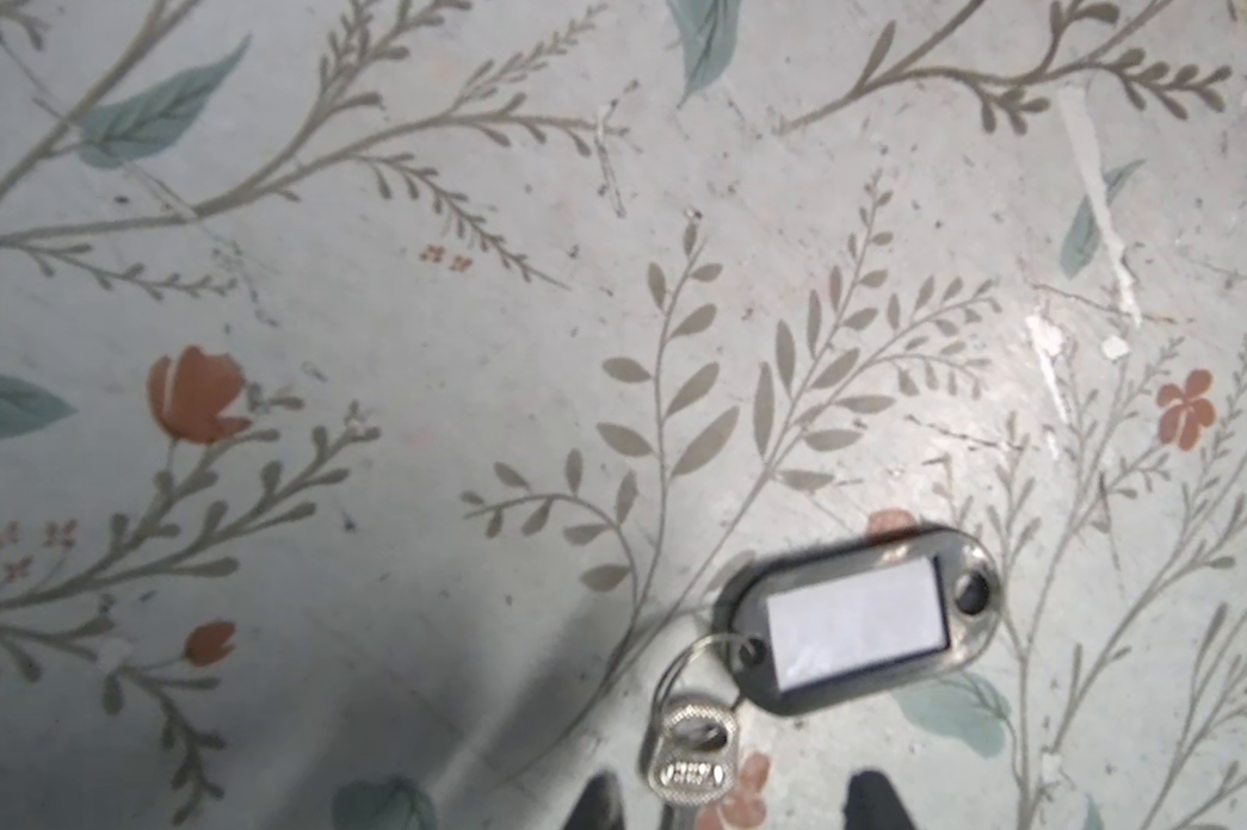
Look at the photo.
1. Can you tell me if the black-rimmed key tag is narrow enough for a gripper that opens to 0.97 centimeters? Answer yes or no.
no
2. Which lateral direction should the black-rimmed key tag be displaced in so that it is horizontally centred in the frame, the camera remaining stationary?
left
